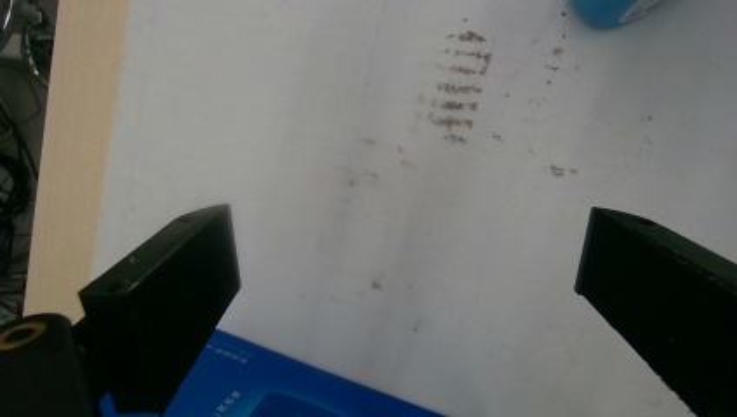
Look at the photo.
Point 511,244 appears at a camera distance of 24.9 cm.
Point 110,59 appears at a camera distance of 31.5 cm.
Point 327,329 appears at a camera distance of 28.1 cm.
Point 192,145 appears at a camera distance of 29.4 cm.
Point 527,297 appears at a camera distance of 25.0 cm.
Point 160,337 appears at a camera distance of 6.8 cm.
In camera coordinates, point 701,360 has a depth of 6.3 cm.
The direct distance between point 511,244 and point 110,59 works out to 35.3 cm.
